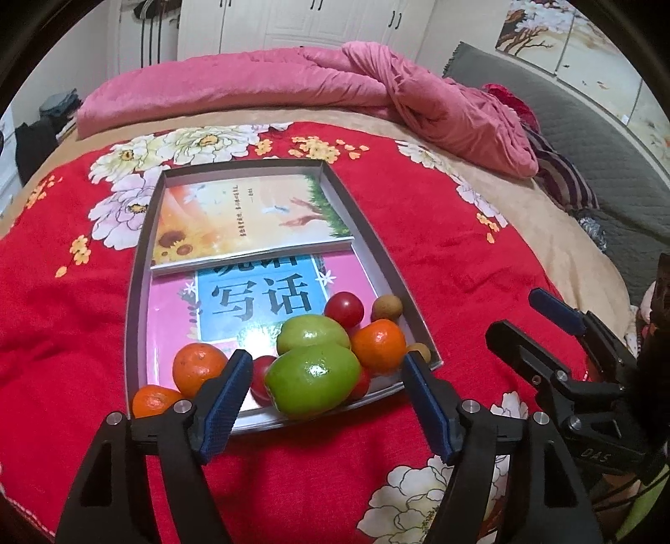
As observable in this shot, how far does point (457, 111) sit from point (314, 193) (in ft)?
1.58

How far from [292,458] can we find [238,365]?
3.88 inches

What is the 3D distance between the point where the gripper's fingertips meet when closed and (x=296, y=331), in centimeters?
4.3

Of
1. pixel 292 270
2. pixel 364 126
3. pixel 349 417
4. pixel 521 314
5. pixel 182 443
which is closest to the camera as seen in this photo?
pixel 182 443

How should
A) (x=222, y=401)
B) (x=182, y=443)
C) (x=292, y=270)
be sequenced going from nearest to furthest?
1. (x=182, y=443)
2. (x=222, y=401)
3. (x=292, y=270)

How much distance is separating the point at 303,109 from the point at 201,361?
66.8cm

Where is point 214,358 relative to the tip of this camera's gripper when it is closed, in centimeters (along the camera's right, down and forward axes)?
(-7.1, 1.0, 1.4)

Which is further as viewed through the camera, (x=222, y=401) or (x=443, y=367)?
(x=443, y=367)

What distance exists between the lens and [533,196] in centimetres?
60.0

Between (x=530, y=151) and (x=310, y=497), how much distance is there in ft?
3.74

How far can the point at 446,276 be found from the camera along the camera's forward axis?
10.94 inches

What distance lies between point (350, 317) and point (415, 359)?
94mm

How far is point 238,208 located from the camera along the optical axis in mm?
265

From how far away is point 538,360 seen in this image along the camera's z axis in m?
0.09

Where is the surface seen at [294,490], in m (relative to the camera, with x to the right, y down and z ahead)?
(-0.024, 0.139, 0.134)

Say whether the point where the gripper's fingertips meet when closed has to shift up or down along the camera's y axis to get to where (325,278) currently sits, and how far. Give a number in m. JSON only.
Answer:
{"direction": "up", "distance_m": 0.042}

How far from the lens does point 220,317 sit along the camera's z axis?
0.20m

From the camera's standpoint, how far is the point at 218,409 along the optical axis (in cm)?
7.5

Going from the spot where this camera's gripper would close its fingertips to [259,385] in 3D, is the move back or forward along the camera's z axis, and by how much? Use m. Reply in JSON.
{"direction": "forward", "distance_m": 0.021}

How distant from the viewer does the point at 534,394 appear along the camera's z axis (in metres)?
0.20

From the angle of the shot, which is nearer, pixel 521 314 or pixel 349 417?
pixel 349 417

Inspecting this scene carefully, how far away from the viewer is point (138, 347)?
15.1 cm

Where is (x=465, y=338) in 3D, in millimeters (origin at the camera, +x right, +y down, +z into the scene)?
(137, 53, 232)

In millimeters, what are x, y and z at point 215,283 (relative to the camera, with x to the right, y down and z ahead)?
(-101, -2, 211)

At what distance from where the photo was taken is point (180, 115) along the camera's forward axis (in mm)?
448

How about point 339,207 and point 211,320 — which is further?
point 339,207

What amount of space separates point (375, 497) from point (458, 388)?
0.12m
